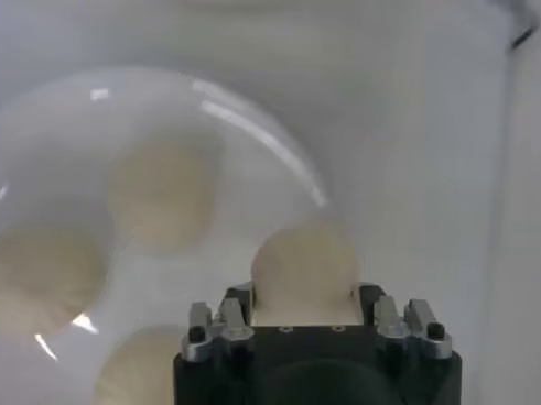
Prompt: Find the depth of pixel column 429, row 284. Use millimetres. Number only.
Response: 379

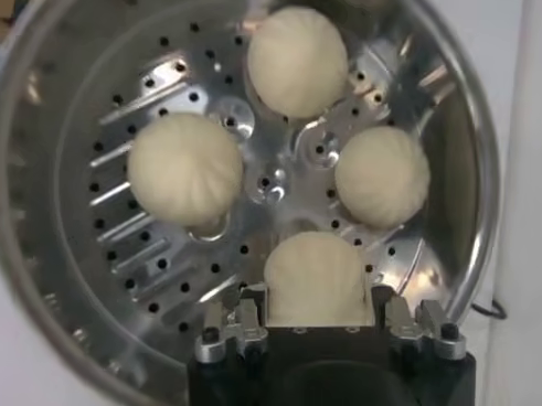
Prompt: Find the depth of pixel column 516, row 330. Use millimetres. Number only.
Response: 450

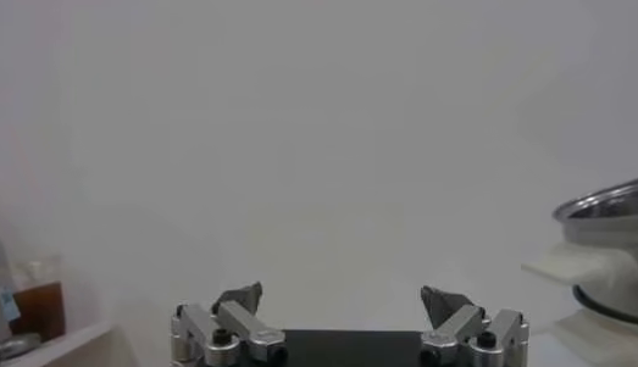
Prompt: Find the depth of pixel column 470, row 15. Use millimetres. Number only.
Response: 621

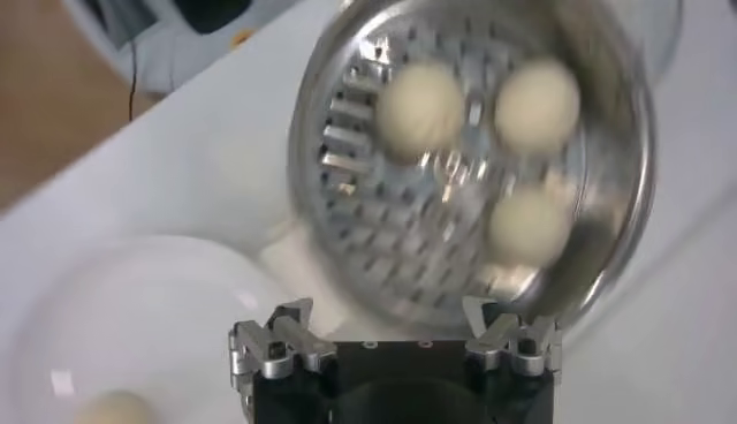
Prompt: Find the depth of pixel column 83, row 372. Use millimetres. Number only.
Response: 418

